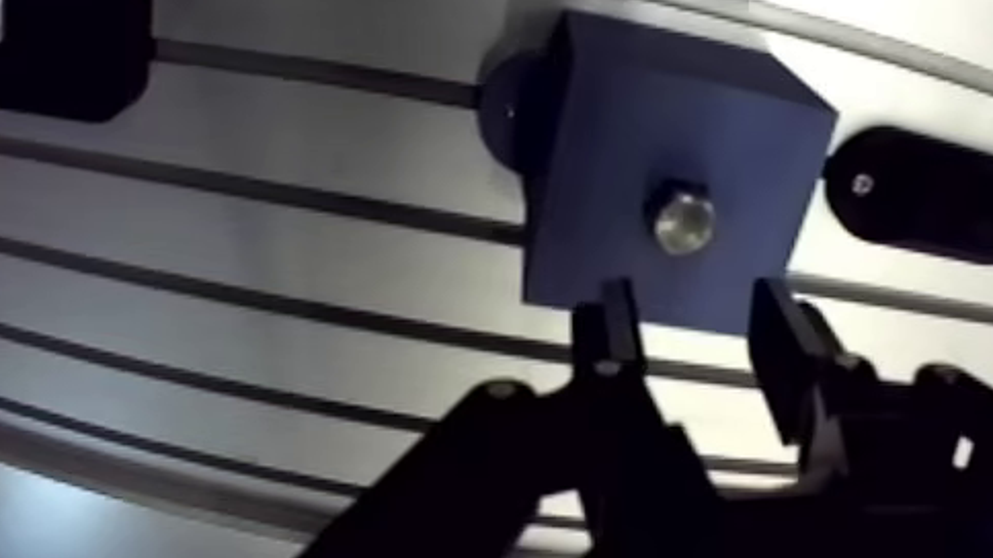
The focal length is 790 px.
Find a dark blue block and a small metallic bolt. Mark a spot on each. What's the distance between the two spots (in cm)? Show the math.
Dark blue block: pixel (682, 109), depth ≈ 20.2 cm
Small metallic bolt: pixel (682, 210), depth ≈ 20.4 cm
Gap in the image plane ≈ 2.6 cm
Depth gap = 20.4 - 20.2 = 0.2 cm
Distance = √(gap in the image plane² + depth gap²) = √(2.6² + 0.2²) = 2.6 cm
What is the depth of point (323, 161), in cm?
28.1
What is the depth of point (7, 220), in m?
0.288
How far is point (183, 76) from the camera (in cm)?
26.4
